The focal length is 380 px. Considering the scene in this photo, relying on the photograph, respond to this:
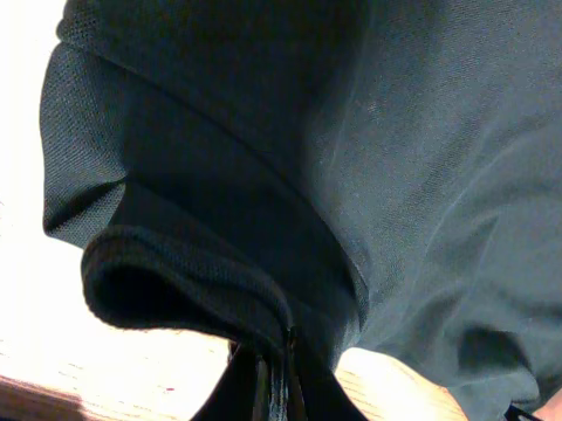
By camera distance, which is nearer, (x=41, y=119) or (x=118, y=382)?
(x=41, y=119)

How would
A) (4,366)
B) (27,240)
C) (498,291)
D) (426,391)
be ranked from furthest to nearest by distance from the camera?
(426,391) > (498,291) > (4,366) > (27,240)

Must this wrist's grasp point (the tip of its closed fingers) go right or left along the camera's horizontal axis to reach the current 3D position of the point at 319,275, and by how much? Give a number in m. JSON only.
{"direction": "right", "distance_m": 0.019}

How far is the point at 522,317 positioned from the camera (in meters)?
0.291

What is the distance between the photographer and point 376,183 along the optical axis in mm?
170

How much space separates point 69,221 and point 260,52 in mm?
86

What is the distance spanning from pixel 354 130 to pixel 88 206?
102mm

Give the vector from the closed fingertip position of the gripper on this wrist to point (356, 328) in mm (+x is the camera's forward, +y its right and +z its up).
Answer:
(109, 42, -29)

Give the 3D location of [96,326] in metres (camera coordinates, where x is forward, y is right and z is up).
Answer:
(0.159, -0.078, -0.049)

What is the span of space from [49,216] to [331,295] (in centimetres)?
12.2

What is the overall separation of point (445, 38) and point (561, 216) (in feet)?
0.550

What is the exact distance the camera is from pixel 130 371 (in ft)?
0.586

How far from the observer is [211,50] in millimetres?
118

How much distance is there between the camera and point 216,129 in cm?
13.1

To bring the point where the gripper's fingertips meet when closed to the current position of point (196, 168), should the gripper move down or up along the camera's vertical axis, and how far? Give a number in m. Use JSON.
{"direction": "up", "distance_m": 0.049}

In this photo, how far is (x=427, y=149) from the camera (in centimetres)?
17.0

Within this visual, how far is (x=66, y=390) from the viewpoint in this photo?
0.170 meters

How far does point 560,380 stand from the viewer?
0.415 m

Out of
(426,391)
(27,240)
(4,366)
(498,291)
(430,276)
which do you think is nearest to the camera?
(27,240)

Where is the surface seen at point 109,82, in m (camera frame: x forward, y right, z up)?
(0.109, -0.050, 0.037)

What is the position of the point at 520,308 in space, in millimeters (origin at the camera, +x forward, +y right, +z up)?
(282, 178, -73)

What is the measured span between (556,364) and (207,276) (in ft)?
1.430

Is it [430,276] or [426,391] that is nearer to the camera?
[430,276]

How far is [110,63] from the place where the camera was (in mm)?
107

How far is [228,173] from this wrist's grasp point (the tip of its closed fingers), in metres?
0.067

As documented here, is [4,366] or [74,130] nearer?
[74,130]

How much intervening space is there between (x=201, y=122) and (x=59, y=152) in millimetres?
45
